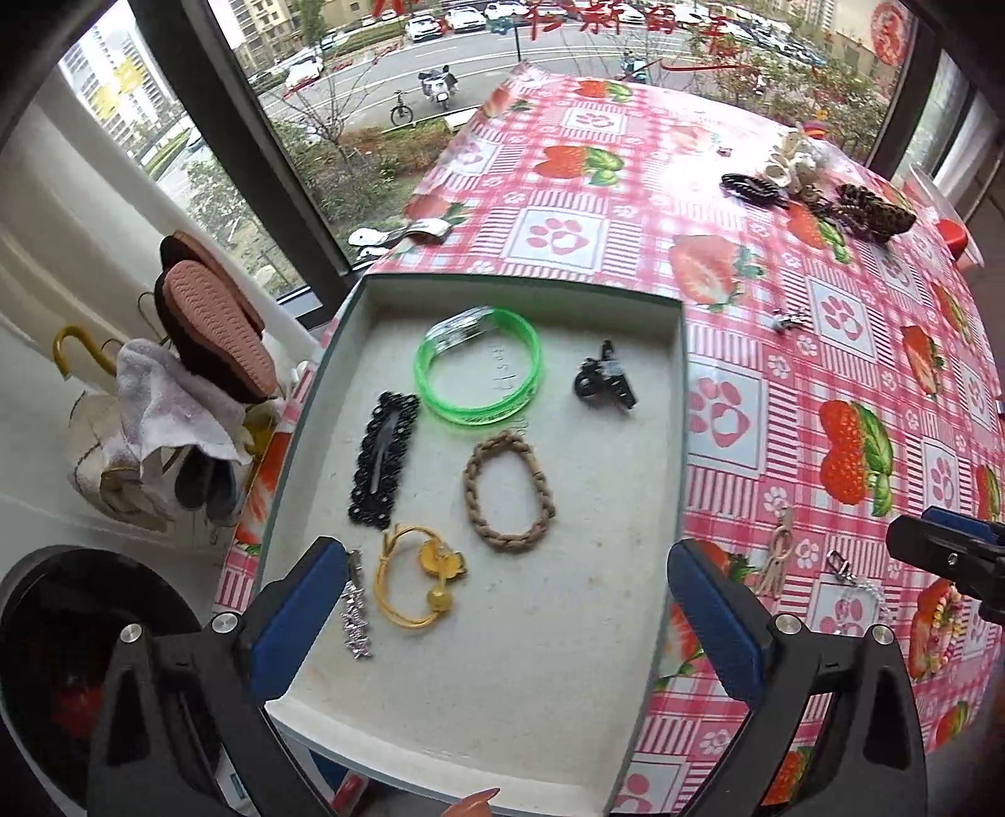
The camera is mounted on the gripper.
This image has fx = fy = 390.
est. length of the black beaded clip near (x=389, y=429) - 0.08 m
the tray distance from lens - 0.17 m
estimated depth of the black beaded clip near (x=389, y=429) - 0.22 m
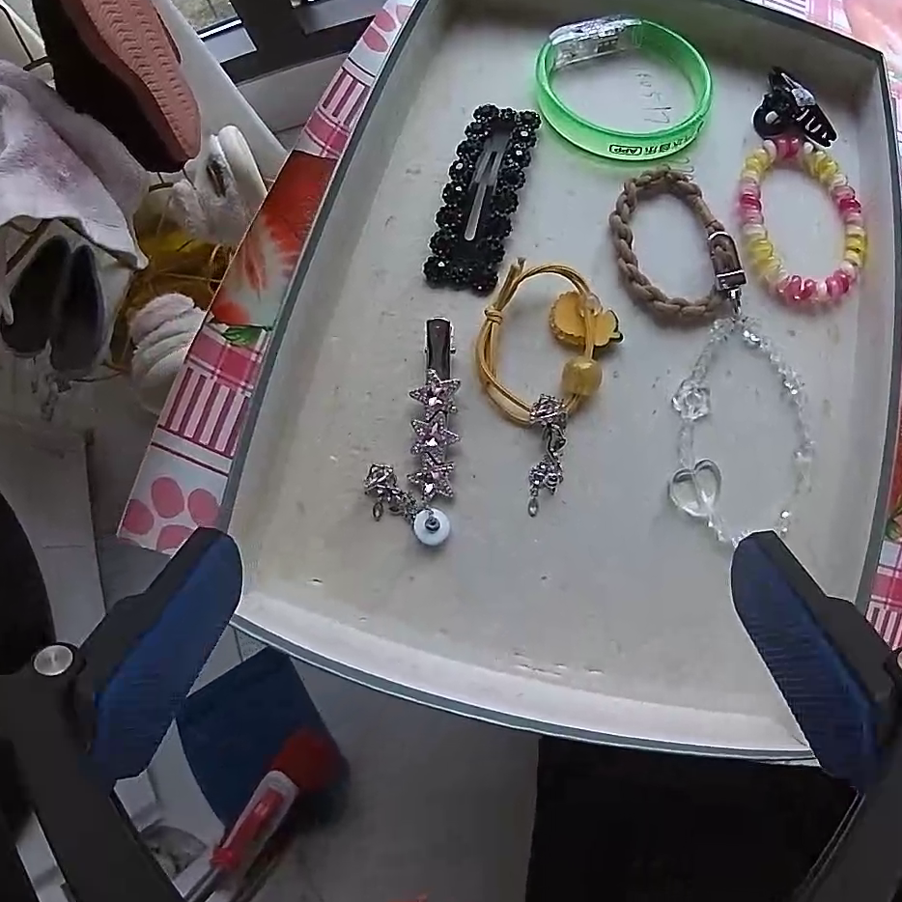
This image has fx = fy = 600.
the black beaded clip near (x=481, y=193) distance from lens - 0.23 m
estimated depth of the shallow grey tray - 0.19 m
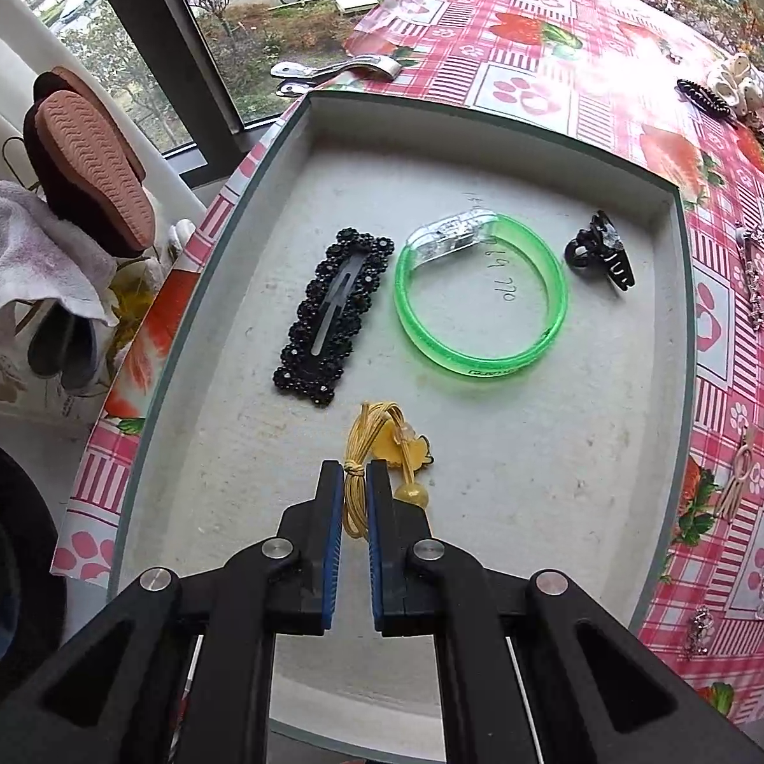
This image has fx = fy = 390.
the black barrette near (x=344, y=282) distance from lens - 0.17 m
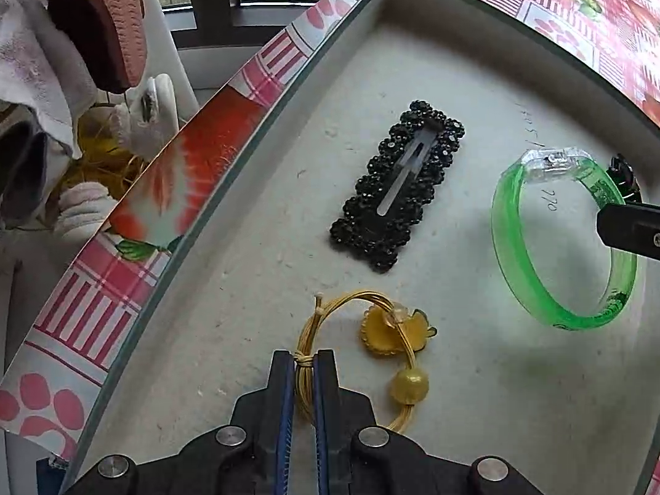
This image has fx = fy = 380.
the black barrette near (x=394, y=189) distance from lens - 0.15 m
